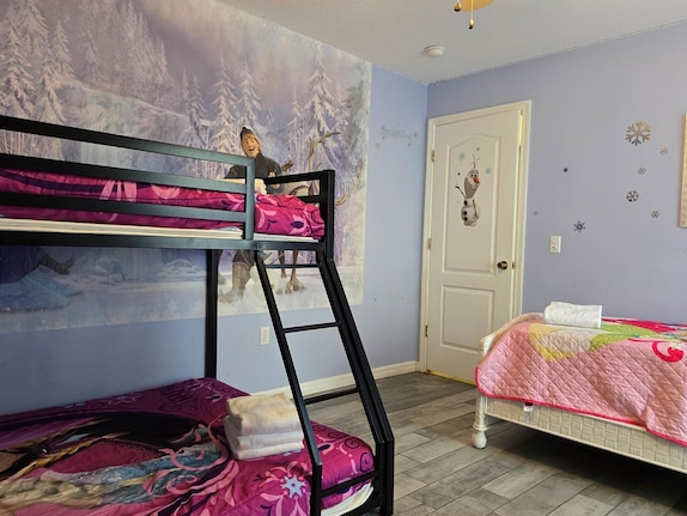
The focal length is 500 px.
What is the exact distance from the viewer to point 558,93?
345 centimetres

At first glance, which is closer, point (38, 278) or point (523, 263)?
point (38, 278)

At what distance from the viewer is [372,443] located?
8.47ft

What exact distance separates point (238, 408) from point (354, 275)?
1901 mm

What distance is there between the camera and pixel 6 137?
2.14 meters

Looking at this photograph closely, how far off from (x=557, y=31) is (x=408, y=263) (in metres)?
1.95

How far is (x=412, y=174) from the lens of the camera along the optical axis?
4.11 meters

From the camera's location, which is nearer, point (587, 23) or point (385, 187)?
point (587, 23)

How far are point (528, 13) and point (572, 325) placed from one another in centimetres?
177

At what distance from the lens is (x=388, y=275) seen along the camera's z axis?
3.95 m

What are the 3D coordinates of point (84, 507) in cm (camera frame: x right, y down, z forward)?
(-76, 73, 146)

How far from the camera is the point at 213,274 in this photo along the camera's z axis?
2815mm

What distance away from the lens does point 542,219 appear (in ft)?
11.6

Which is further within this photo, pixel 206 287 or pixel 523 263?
pixel 523 263

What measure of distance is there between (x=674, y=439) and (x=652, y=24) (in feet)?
7.76

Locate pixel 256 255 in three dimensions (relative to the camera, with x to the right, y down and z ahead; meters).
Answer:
(-0.34, -0.01, 1.93)

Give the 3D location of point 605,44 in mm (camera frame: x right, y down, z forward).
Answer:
(1692, -1380, 3226)

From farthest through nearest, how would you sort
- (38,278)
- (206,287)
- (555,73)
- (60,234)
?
(555,73) → (206,287) → (38,278) → (60,234)

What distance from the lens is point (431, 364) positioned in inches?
164

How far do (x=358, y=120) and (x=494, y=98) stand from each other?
3.48 feet

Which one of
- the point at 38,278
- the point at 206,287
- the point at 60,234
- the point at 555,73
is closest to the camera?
the point at 60,234

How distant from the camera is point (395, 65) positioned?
3757 mm

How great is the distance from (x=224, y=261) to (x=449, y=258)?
6.35ft
